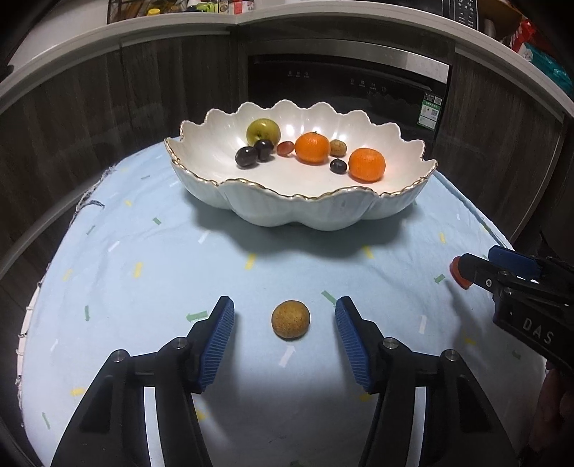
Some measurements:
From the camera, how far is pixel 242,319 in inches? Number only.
5.2
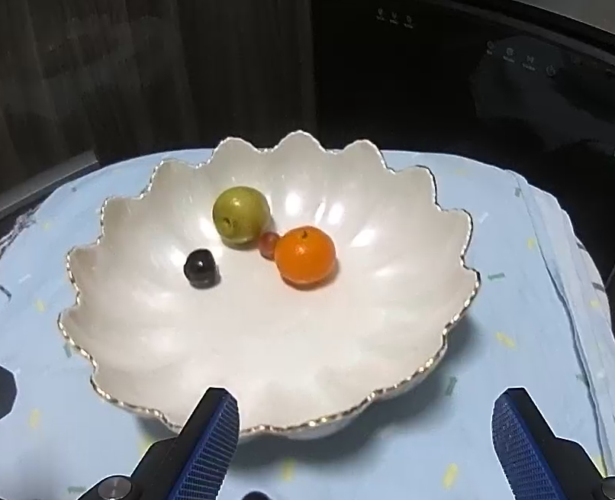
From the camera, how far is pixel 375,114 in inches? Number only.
28.2
